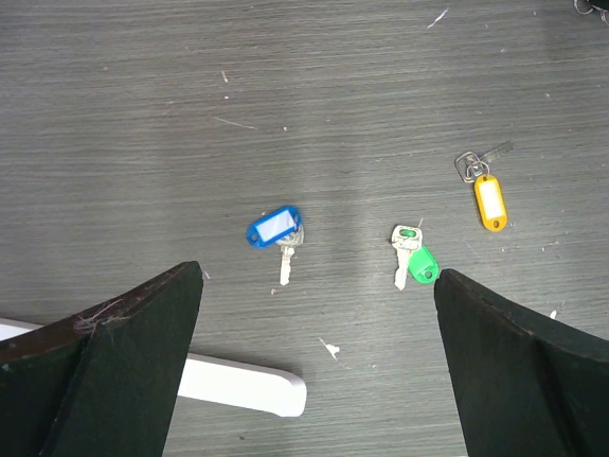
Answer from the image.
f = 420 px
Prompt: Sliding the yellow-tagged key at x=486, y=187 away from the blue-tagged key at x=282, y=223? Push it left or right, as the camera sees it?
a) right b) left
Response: a

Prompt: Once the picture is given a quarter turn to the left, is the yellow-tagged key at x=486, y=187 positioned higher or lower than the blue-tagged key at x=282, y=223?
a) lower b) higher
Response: b

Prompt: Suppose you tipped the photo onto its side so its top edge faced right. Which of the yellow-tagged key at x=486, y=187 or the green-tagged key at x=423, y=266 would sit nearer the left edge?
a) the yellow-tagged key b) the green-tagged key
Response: b

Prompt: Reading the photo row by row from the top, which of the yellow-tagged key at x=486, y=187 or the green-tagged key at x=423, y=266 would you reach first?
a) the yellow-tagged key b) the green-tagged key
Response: a

